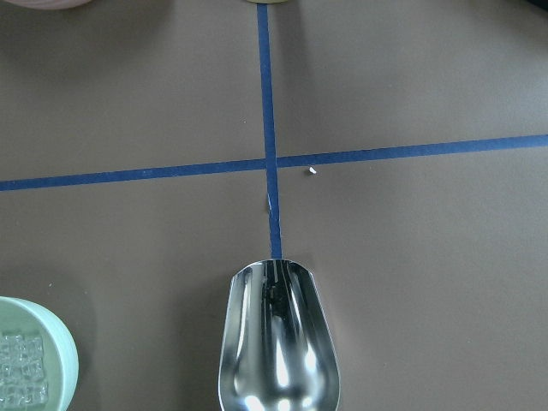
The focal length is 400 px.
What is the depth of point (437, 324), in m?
0.344
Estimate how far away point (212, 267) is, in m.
0.369
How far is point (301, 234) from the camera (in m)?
0.362
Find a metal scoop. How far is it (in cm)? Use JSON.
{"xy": [278, 361], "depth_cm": 32.9}
